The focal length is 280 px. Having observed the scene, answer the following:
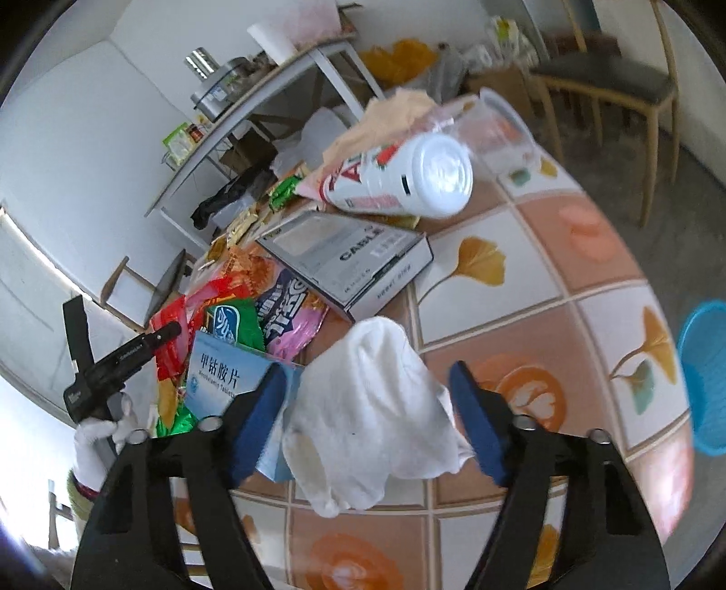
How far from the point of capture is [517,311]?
0.488 feet

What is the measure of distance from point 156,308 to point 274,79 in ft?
3.636

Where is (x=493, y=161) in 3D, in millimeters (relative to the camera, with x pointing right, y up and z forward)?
(125, 137, 238)

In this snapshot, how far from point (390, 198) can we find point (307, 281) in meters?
0.087

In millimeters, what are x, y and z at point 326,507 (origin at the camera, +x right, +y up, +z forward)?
(-17, -84, 88)

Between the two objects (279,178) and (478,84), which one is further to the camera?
(279,178)

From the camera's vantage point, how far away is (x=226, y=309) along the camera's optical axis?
25.2 cm

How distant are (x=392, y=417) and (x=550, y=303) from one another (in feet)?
0.387

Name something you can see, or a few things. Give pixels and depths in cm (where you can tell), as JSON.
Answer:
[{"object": "blue basket", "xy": [708, 377]}, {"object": "crumpled white tissue", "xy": [368, 409], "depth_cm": 8.0}, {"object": "grey carton", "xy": [350, 259], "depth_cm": 20.4}, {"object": "white bottle", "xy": [409, 177], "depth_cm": 16.9}, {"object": "blue medicine box", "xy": [227, 377], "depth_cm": 17.2}]

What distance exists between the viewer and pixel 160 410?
0.790 feet

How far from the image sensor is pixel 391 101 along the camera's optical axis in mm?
292

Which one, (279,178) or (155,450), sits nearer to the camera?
(155,450)

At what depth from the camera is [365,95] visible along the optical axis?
1249mm

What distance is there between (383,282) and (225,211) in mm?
1367

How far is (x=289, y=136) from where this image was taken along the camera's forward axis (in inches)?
53.22

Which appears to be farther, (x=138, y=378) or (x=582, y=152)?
(x=138, y=378)

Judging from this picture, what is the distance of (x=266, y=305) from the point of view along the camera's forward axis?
0.914 feet

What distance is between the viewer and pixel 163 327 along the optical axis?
25.5cm
